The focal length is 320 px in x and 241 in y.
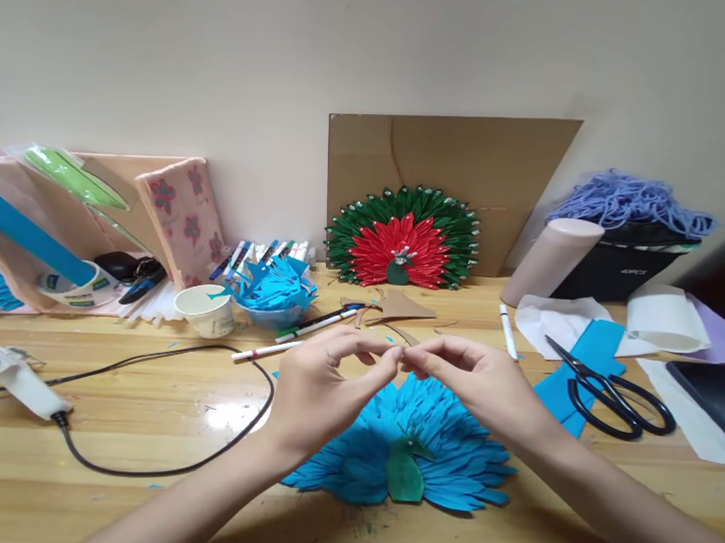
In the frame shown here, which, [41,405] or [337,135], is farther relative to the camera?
[337,135]

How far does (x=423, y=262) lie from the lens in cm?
52.5

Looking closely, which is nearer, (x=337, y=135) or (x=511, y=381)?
(x=511, y=381)

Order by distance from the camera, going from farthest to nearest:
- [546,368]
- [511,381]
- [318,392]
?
[546,368]
[511,381]
[318,392]

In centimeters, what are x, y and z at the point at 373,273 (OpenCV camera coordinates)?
(1.7, 0.6, 53.2)

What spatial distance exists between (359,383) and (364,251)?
0.348m

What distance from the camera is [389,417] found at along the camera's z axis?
30.9cm

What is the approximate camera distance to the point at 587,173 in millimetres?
508

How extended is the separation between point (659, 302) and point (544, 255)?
232 mm

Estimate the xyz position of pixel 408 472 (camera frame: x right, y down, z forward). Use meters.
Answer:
(0.041, 0.237, 0.264)

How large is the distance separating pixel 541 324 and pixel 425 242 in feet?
0.754

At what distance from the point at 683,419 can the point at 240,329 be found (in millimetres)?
532

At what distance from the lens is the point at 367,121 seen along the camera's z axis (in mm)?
432

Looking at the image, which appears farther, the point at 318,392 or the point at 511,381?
the point at 511,381

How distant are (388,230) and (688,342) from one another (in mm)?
437

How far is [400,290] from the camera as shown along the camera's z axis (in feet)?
1.742

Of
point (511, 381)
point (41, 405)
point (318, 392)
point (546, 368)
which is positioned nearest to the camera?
point (318, 392)

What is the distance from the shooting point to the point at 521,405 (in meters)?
0.205

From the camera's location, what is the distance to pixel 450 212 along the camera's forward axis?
0.496 meters

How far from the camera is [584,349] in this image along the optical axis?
433 mm

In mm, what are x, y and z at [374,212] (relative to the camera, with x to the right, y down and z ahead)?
(17, -118, 500)

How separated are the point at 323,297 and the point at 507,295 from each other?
290 millimetres

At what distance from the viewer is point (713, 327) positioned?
0.497 meters
